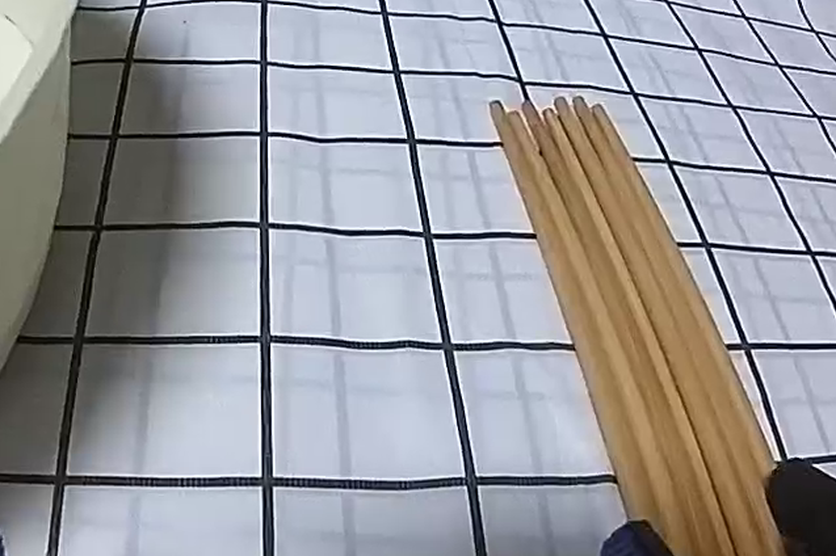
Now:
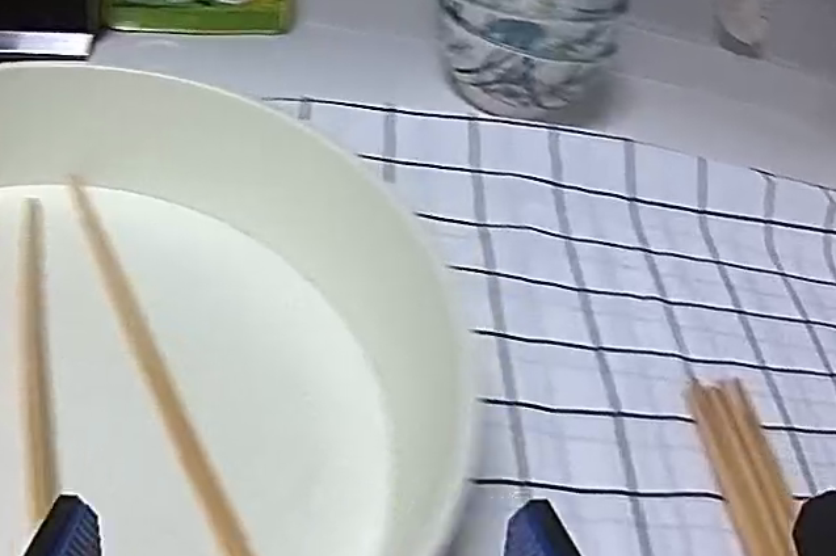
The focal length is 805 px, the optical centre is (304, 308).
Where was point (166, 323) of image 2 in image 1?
out of view
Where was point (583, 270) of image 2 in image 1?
out of view
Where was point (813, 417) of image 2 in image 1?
[702, 152]
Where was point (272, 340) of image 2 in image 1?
out of view
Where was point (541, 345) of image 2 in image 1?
[321, 71]
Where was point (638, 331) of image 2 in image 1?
[460, 53]
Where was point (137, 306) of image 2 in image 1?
out of view
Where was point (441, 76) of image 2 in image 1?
out of view
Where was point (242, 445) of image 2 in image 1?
out of view
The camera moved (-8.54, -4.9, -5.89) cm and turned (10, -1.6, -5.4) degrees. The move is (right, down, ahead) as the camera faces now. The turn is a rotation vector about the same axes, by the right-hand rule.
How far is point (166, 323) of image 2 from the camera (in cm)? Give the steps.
Same point in image 1: out of view, so can't triangulate
Depth by eye ≈ 29.5 cm
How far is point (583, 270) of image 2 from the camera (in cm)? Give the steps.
Same point in image 1: out of view, so can't triangulate
Depth by eye ≈ 38.3 cm
